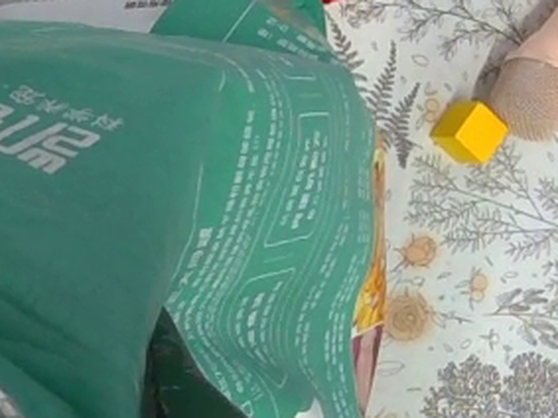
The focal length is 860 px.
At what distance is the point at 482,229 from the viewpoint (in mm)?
530

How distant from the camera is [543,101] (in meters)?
0.49

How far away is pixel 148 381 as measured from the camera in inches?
4.12

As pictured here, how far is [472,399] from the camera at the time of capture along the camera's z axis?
1.760 feet

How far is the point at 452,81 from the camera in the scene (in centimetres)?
51.4

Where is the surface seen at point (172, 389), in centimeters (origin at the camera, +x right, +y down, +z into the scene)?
(-1.3, 2.2, 10.2)

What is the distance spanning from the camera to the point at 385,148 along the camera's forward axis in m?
0.50

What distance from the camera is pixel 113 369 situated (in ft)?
0.32

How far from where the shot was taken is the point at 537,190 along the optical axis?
54.2 centimetres

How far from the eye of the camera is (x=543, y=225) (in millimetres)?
546
